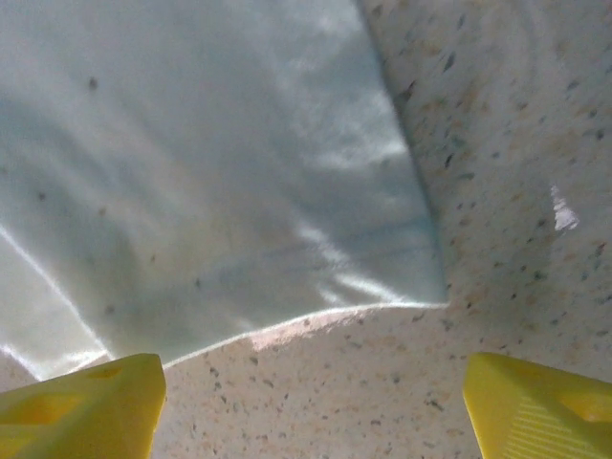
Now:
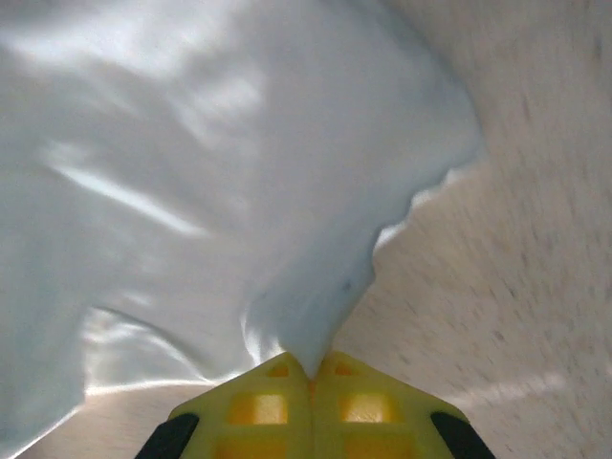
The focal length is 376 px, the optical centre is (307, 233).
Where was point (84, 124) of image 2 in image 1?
out of view
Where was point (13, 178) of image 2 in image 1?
out of view
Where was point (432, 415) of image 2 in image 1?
on the gripper
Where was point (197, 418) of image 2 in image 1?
on the gripper
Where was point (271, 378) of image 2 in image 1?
on the gripper
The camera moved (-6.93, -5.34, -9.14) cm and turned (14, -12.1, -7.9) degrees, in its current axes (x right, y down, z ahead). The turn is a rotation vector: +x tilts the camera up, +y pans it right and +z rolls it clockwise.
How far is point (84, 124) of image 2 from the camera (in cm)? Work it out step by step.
Same point in image 1: out of view, so can't triangulate
Depth ~ 29.3 cm
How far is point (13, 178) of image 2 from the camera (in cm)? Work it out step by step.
Same point in image 1: out of view, so can't triangulate
Depth ~ 34.6 cm
